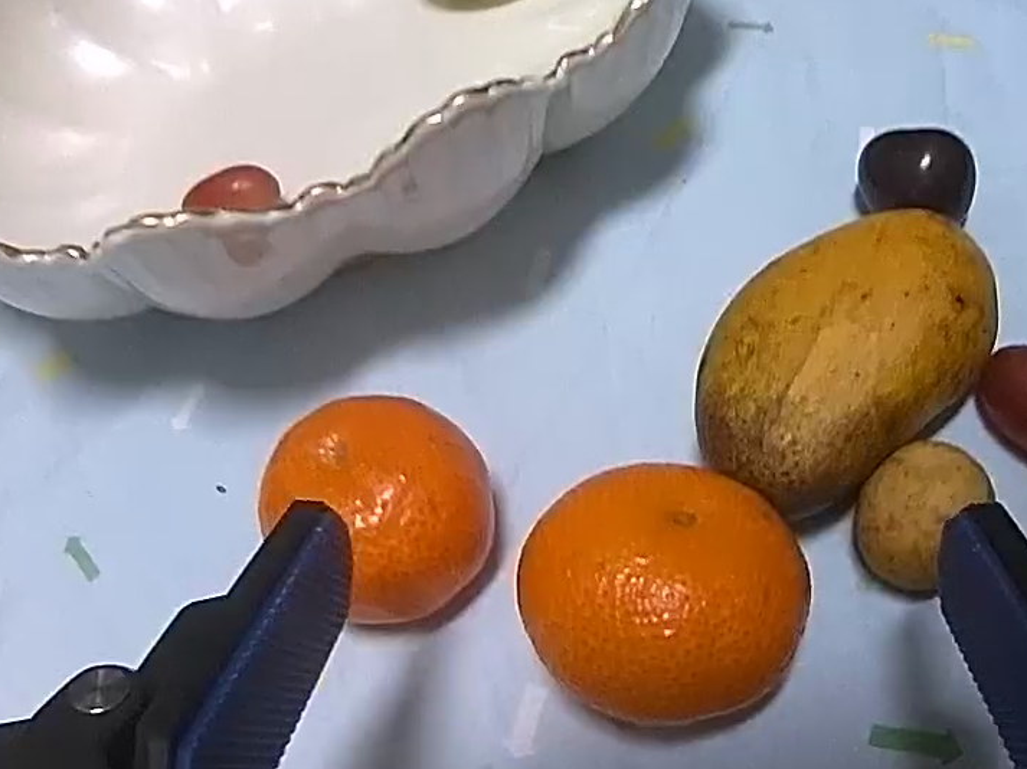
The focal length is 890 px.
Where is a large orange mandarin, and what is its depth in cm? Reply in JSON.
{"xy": [664, 594], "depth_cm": 12.5}
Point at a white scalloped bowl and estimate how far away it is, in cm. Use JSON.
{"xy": [248, 9], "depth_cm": 32.7}
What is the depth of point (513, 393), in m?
0.197
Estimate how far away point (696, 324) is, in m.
0.204
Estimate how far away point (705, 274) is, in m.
0.214
